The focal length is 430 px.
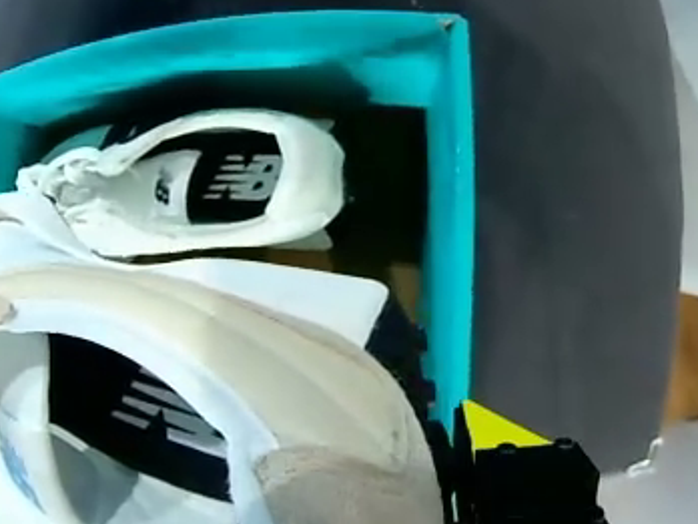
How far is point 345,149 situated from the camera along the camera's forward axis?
30.6 cm

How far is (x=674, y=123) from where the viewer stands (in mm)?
288

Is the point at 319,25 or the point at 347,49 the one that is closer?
the point at 319,25

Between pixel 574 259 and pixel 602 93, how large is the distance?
147 mm

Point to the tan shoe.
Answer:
(187,410)

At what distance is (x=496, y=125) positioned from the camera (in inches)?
11.93

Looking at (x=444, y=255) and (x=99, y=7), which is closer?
(x=444, y=255)

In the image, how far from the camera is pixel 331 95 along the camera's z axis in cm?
27.3

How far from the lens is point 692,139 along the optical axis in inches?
28.33

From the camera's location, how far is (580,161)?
29.9 cm

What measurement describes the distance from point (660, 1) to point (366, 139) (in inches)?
13.26

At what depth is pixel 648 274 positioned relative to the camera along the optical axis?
302mm

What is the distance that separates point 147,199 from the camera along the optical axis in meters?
0.230

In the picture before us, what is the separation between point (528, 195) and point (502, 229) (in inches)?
1.36

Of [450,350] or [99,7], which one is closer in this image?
[450,350]

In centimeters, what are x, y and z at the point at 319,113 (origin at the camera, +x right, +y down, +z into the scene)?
(-2.4, -11.1, 30.8)

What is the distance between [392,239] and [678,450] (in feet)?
4.264

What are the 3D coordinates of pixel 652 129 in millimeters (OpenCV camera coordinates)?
(264, -117, 290)
